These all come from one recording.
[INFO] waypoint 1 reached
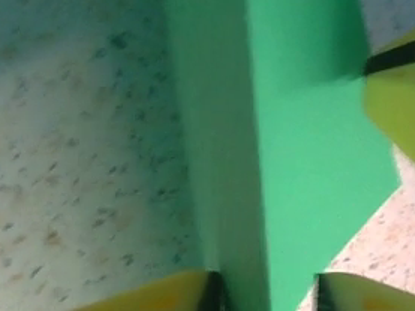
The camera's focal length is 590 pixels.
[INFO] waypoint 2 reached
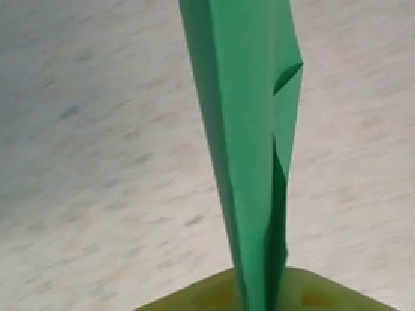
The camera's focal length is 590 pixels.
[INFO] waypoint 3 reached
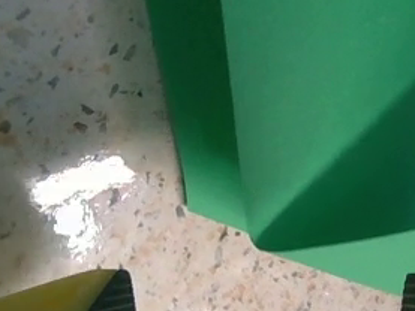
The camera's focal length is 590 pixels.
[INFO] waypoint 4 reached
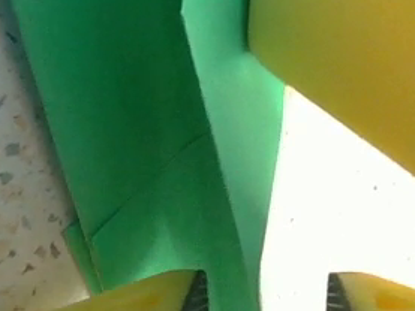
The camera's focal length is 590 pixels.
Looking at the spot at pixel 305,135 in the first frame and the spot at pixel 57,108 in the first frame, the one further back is the spot at pixel 305,135 in the first frame.
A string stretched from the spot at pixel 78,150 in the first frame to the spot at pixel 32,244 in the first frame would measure 2.5 cm.
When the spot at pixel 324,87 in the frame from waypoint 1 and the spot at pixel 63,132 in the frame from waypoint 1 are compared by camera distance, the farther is the spot at pixel 324,87 in the frame from waypoint 1.
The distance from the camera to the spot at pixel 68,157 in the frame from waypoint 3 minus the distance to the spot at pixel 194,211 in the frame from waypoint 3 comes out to -2.1 cm.
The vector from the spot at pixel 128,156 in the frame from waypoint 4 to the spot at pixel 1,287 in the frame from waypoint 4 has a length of 2.7 cm.
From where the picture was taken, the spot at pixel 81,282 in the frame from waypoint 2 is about 26.1 cm away.
